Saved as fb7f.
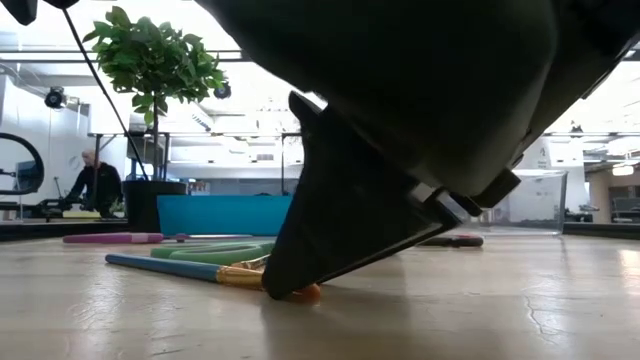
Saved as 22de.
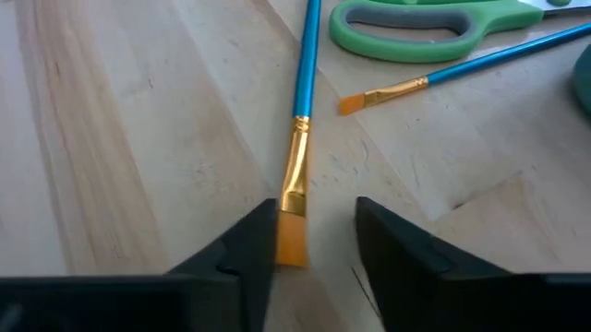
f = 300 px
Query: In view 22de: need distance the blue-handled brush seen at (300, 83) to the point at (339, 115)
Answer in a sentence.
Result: The distance from the blue-handled brush seen at (300, 83) to the point at (339, 115) is 2.1 cm.
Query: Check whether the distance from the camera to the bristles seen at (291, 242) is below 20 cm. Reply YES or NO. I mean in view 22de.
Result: YES
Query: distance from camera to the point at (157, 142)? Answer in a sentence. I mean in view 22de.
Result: The depth of the point at (157, 142) is 11.6 cm.
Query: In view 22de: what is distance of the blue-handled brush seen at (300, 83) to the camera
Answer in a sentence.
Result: By my estimate, the blue-handled brush seen at (300, 83) is 12.2 cm from the camera.
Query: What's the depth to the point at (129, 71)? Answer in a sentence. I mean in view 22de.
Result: The scene depth at the point at (129, 71) is 13.1 cm.
